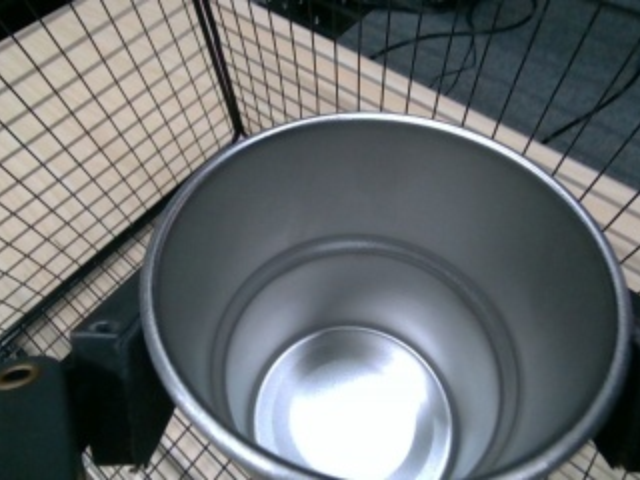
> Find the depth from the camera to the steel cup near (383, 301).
~111 mm
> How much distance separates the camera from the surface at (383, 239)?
~103 mm
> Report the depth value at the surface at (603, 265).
~67 mm
